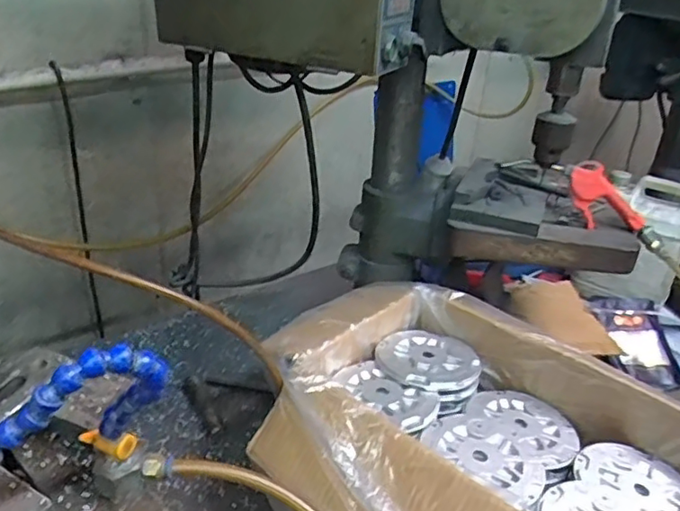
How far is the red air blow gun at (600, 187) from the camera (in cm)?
85.3
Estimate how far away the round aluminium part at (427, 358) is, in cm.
80.1
